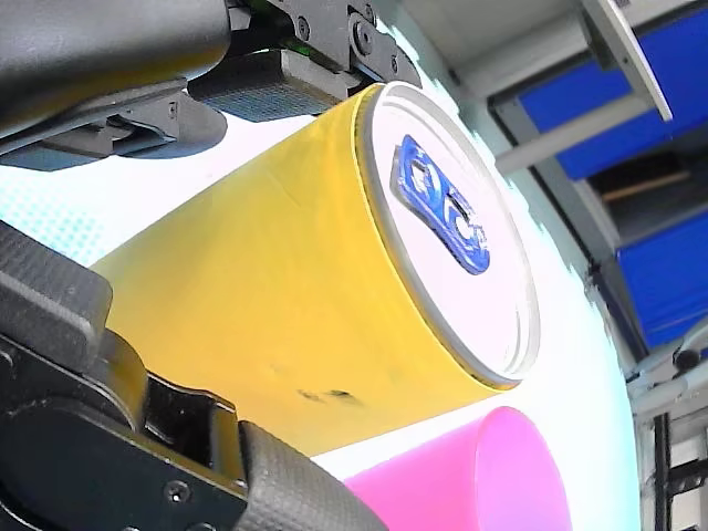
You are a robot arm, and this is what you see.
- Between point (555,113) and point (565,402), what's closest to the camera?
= point (565,402)
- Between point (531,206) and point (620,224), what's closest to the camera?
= point (531,206)
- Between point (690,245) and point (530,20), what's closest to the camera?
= point (530,20)
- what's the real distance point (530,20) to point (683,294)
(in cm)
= 145
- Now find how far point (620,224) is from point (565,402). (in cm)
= 288
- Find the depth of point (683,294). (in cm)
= 292
